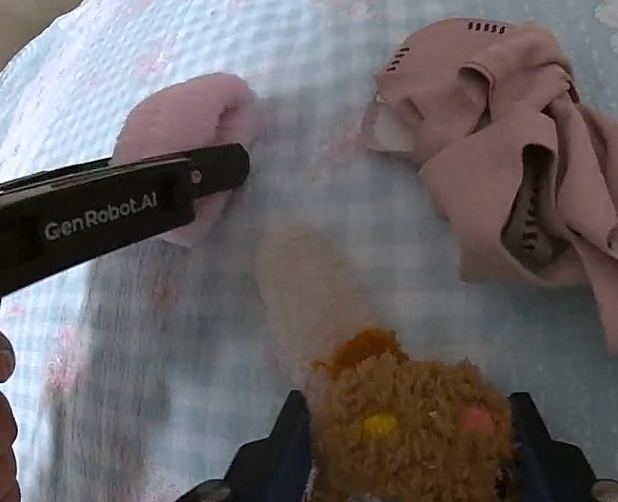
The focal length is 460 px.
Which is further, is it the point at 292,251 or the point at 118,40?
the point at 118,40

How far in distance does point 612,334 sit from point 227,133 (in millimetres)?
153

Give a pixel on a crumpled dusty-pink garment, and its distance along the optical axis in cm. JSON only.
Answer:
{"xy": [539, 182], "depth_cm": 10.4}

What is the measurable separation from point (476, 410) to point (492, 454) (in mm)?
11

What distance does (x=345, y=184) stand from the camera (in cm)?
16.3

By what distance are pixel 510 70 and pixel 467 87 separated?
0.02 metres

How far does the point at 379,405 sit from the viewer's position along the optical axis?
97mm

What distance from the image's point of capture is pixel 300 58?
20.8 centimetres

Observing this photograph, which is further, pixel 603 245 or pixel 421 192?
pixel 421 192

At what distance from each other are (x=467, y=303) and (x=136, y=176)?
105mm

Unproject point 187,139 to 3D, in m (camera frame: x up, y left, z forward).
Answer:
(0.042, 0.047, 0.165)

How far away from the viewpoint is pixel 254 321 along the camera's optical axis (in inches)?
6.22

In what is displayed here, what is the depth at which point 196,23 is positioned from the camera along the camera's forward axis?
28.5cm

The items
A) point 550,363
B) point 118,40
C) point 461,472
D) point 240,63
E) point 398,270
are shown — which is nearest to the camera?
point 461,472

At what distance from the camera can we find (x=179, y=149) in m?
0.16

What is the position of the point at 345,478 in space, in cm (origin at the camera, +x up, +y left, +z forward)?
(-5.1, -0.6, 9.3)

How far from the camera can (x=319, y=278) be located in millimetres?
147

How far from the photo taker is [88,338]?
0.666 feet
